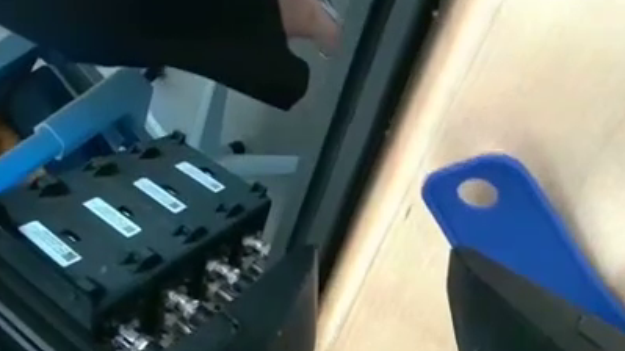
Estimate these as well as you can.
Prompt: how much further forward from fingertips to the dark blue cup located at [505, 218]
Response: 3.4 cm

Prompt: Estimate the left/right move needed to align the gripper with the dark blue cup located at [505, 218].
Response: right by 3.6 cm

